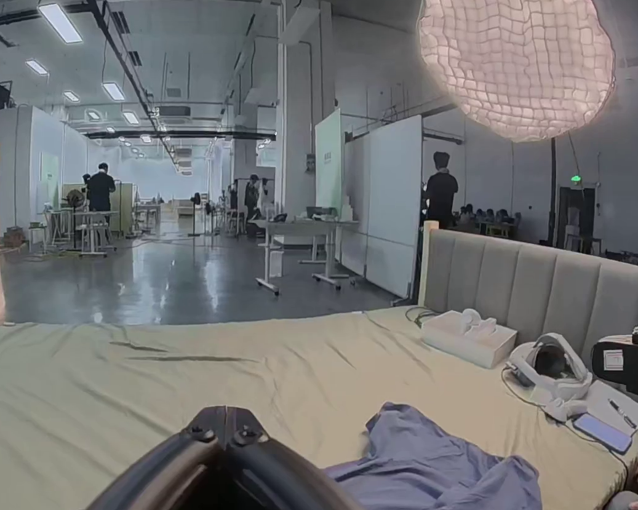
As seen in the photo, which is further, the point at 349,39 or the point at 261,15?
the point at 349,39

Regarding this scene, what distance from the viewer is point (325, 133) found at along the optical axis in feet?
15.592

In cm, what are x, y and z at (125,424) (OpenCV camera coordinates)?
(-36.3, 34.1, 55.8)

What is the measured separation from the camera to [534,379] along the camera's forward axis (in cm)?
80.8

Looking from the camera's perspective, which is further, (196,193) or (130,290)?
(196,193)

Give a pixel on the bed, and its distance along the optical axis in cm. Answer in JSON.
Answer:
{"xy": [42, 397], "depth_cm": 56.1}

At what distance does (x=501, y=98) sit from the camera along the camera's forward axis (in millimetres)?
1299

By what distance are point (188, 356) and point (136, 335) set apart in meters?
0.250

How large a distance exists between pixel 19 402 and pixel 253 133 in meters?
7.454

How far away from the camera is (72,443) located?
461 millimetres

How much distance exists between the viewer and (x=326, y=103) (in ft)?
21.188

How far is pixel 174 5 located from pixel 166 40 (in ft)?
4.169

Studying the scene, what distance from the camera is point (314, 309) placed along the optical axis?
121.63 inches

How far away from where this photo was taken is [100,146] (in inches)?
244.59

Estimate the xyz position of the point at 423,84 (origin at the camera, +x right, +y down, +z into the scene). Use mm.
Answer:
(2698, -4047, 7734)

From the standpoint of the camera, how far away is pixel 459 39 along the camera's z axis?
1.215 meters

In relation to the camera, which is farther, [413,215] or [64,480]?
[413,215]

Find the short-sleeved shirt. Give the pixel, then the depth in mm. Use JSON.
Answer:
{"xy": [439, 482], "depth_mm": 505}

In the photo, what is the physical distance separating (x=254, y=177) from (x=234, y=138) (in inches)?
39.84
